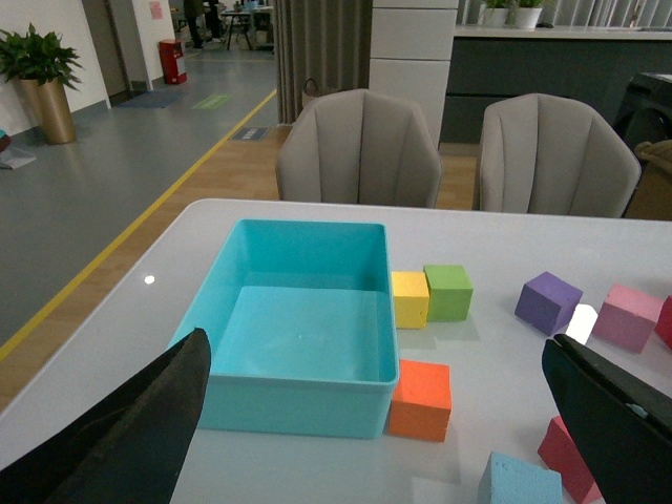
depth reading for point <238, 478> - 42 centimetres
point <456, 347> depth from viewpoint - 58 centimetres
point <629, 286> camera range - 70 centimetres
camera range to point <87, 386> - 52 centimetres
point <319, 188> depth (from camera) - 104 centimetres
closest to lens, point <184, 221> or point <197, 413> - Point <197, 413>
